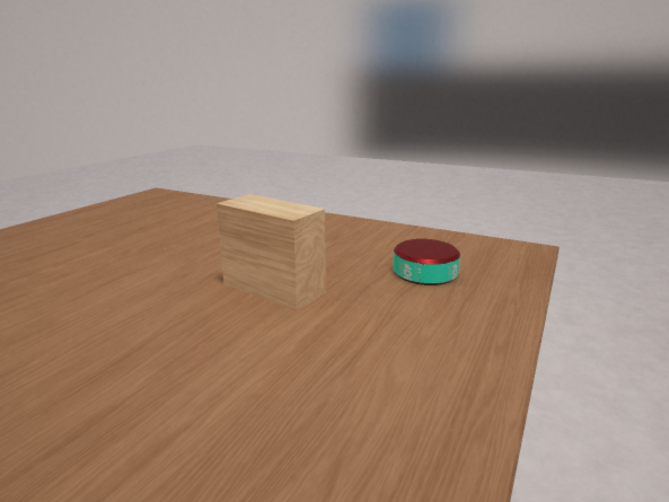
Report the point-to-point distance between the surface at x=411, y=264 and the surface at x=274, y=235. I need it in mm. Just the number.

181

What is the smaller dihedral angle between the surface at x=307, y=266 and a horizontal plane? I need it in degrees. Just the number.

90

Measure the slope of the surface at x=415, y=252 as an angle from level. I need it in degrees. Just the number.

1

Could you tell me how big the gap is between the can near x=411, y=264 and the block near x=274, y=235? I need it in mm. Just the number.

103

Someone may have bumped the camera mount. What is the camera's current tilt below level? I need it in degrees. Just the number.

21

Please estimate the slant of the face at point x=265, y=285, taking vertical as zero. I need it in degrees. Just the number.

0

